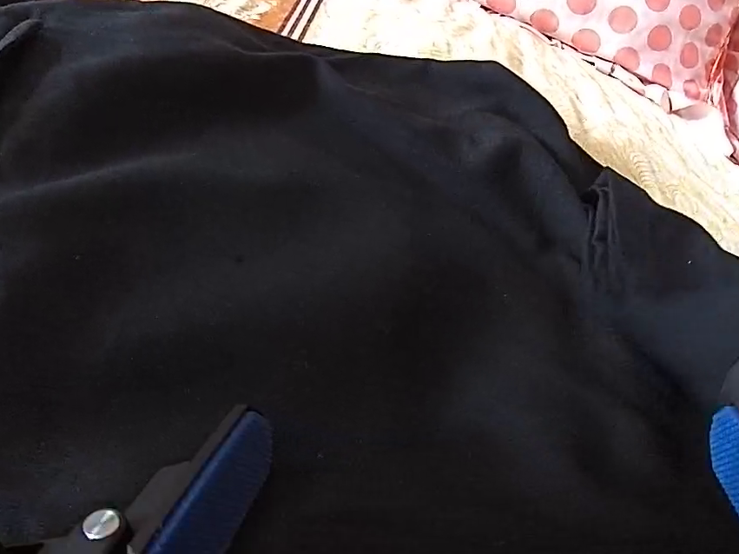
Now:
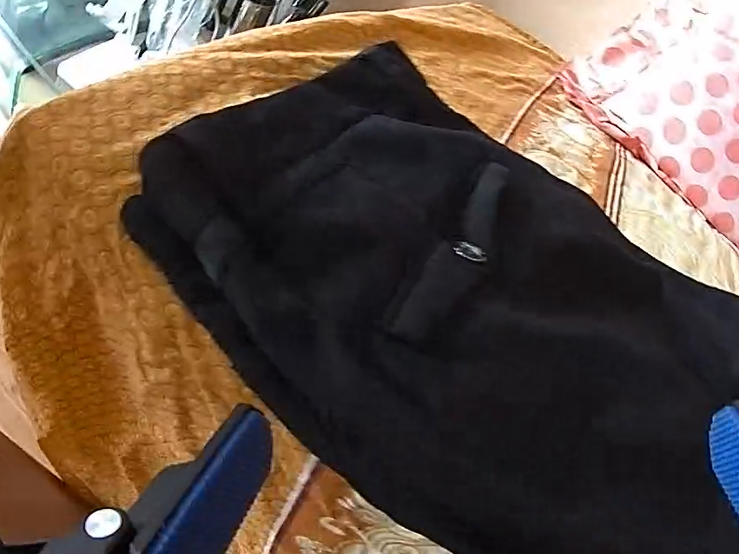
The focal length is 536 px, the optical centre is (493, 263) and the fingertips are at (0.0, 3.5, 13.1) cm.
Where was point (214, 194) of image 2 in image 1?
out of view
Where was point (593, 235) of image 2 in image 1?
[179, 50]
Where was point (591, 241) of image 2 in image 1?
[167, 57]
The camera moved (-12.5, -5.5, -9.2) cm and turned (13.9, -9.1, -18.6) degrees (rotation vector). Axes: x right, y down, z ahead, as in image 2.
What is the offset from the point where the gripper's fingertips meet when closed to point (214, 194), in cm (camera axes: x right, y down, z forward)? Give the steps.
Match in image 1: out of view, so can't triangulate
Estimated depth ≈ 15.6 cm
Right of the camera ≈ -9.0 cm
Down from the camera ≈ -2.2 cm
From the fingertips = (right, down, depth) - fingertips = (-9.0, -2.2, 15.6) - (0.0, 3.5, 13.1) = (-9.0, -5.7, 2.5) cm
If I closed now, would that point be between the fingertips? no
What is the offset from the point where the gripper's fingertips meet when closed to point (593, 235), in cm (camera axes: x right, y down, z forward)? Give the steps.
Match in image 1: (179, 50)
Lens distortion: too large to triangulate
Estimated depth ≈ 29.1 cm
Right of the camera = (x - centre x) * depth / focal length = (593 - 493) * 29.1 / 536 = 5.4 cm
Down from the camera = (y - centre y) * depth / focal length = (235 - 263) * 29.1 / 536 = -1.5 cm
From the fingertips = (right, down, depth) - fingertips = (5.4, -1.5, 29.1) - (0.0, 3.5, 13.1) = (5.4, -5.0, 16.0) cm
If I closed now, would that point be between the fingertips? no
